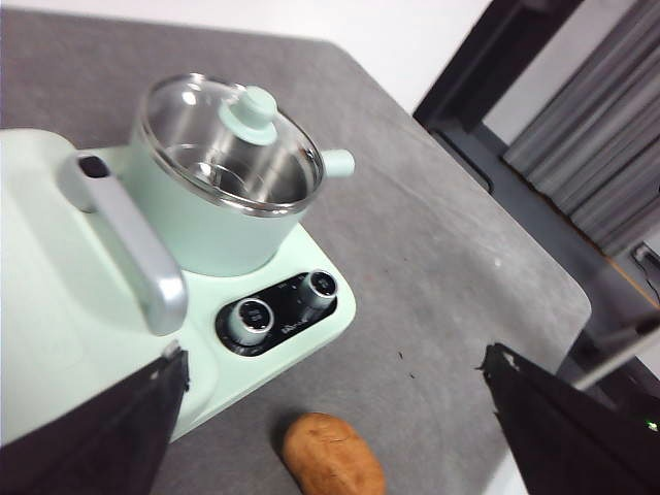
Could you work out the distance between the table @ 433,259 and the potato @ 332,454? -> Approx. 15.1 inches.
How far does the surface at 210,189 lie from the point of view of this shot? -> Approx. 13.2 inches.
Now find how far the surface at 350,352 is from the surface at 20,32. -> Approx. 21.5 inches.
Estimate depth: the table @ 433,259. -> Approx. 27.4 inches.
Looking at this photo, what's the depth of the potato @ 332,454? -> Approx. 14.6 inches.
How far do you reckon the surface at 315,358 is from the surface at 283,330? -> Approx. 3.4 inches.
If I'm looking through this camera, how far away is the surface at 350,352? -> Approx. 19.7 inches.
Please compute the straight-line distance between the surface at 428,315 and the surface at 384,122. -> Approx. 18.3 inches.
